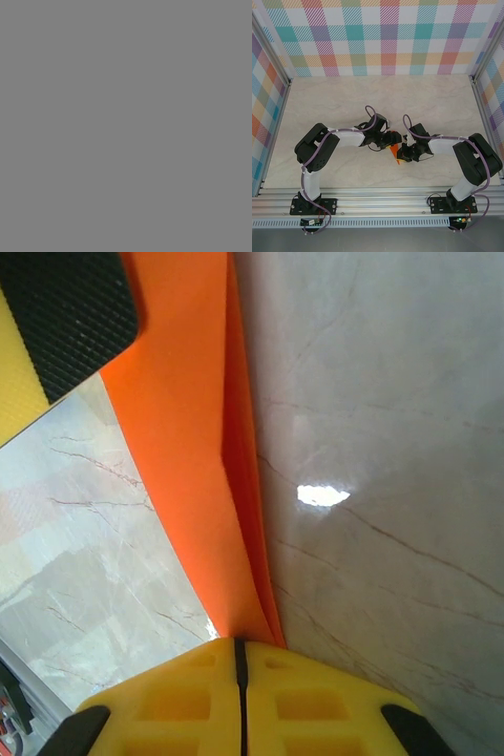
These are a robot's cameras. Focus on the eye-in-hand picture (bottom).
### Estimate the distance from the camera to the spot at pixel (53, 274). Report lengths in centimetres.
Depth: 6.0 cm.

### Need depth of the spot at pixel (170, 440) from the camera. Report lengths in centimetres.
7.7 cm.

### Which is further into the scene, the paper plane at (186, 462) or the spot at pixel (3, 551)?
The spot at pixel (3, 551) is farther.

### Please tell me the depth of the spot at pixel (38, 520) as seen from the camera. Report lengths in centimetres.
Roughly 14.8 cm.

